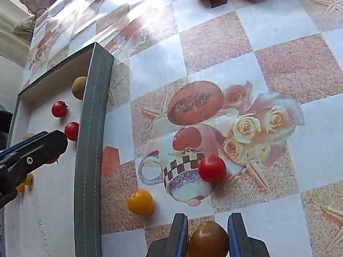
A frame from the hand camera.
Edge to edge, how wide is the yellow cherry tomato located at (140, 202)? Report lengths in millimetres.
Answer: 23 millimetres.
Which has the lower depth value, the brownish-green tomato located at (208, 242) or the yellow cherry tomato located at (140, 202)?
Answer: The brownish-green tomato.
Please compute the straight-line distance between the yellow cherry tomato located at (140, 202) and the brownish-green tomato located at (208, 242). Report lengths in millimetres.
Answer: 94 millimetres.
